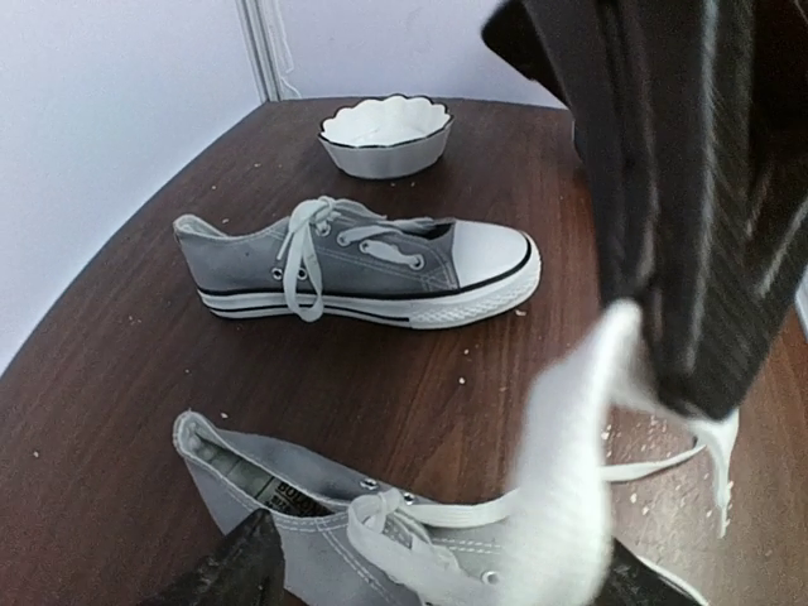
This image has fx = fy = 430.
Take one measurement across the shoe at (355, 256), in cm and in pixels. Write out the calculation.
Physical size ≈ 7.8 cm
Edge pixels: (352, 316), (359, 203)
Apparent size = √((359 - 352)² + (316 - 203)²) = 113 px
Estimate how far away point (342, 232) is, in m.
0.260
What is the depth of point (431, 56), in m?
0.571
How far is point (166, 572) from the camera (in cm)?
18.0
